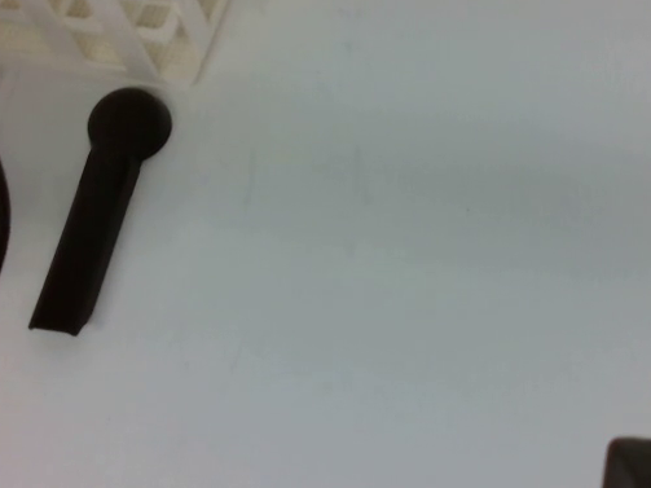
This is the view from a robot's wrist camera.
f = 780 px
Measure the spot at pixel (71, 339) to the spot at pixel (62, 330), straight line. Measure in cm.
approx. 1.1 cm
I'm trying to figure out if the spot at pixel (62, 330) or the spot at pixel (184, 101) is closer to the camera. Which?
the spot at pixel (62, 330)
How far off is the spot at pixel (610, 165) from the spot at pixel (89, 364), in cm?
approx. 28.0 cm
